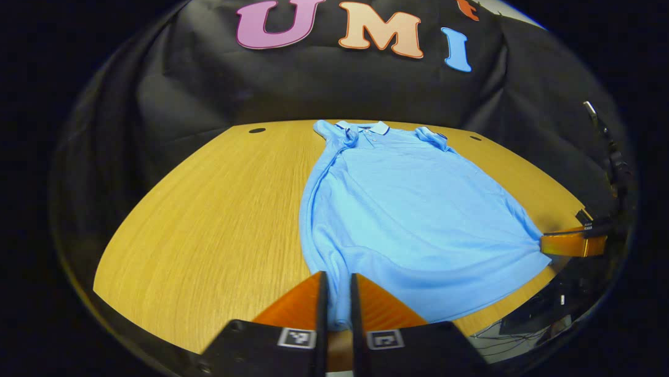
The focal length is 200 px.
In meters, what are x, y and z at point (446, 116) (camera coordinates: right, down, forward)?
(0.478, -0.359, 0.699)

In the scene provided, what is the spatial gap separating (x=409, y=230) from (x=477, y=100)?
0.900m

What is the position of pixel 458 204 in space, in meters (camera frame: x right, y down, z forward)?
(0.168, 0.022, 0.228)

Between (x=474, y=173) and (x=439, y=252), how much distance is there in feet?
0.818

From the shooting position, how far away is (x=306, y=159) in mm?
352

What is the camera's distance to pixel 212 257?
153 mm

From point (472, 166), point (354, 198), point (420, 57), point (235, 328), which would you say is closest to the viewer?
point (235, 328)

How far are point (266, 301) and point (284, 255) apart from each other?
0.172ft

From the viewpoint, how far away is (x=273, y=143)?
43.7cm

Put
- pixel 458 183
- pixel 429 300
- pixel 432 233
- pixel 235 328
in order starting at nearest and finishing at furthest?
pixel 235 328
pixel 429 300
pixel 432 233
pixel 458 183

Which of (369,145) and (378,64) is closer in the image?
(369,145)

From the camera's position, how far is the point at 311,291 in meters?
0.108

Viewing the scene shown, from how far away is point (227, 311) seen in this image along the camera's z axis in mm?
107

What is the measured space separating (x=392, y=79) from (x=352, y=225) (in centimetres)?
66.1

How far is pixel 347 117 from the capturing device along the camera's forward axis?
683mm

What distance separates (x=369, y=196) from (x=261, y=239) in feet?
0.453

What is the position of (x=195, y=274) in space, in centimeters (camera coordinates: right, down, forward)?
(-13.0, 8.8, 13.2)

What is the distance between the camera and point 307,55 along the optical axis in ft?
1.674

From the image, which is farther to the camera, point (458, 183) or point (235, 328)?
point (458, 183)

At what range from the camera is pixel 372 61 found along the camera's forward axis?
1.786 feet

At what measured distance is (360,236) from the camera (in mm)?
182

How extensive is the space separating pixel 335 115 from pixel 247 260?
64.4 centimetres

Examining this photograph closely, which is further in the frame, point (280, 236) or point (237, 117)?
point (237, 117)
